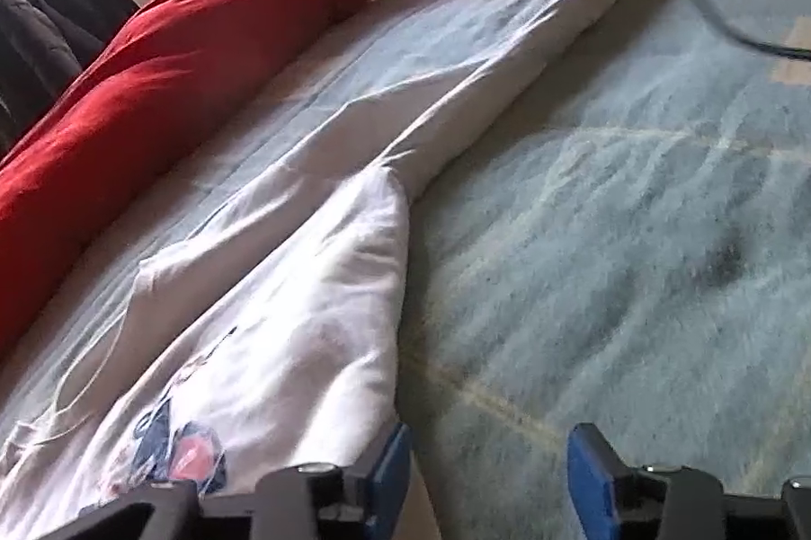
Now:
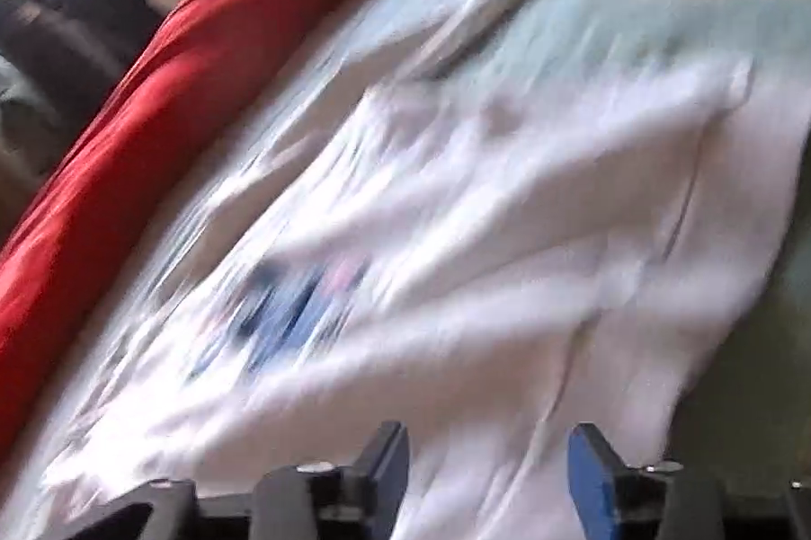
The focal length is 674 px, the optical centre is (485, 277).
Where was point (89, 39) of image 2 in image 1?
[54, 27]
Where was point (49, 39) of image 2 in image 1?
[12, 21]
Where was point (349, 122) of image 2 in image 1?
[339, 205]
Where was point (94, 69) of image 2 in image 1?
[53, 61]
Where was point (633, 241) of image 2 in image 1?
out of view
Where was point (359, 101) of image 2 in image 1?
[356, 175]
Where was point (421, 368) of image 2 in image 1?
out of view
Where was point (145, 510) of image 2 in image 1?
on the gripper
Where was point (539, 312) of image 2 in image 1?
out of view
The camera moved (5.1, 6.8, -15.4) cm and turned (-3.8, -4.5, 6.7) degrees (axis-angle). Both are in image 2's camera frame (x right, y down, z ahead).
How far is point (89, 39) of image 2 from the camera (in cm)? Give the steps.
Match in image 1: (54, 27)
Lens distortion: too large to triangulate
Depth ≈ 133.8 cm
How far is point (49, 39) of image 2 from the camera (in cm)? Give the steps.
Match in image 1: (12, 21)
Lens distortion: too large to triangulate
Depth ≈ 128.1 cm
